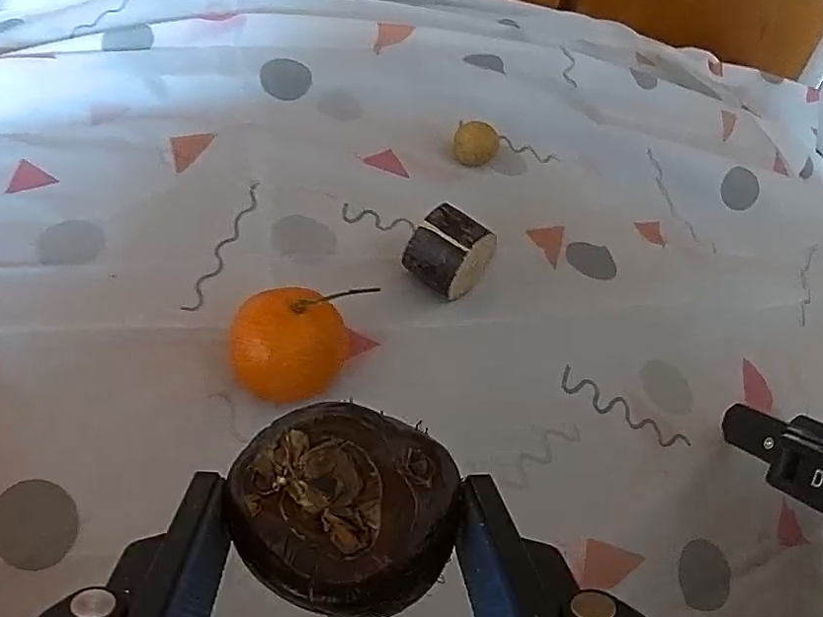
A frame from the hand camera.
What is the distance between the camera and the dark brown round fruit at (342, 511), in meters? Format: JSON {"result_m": 0.104}
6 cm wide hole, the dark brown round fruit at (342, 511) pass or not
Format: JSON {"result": true}
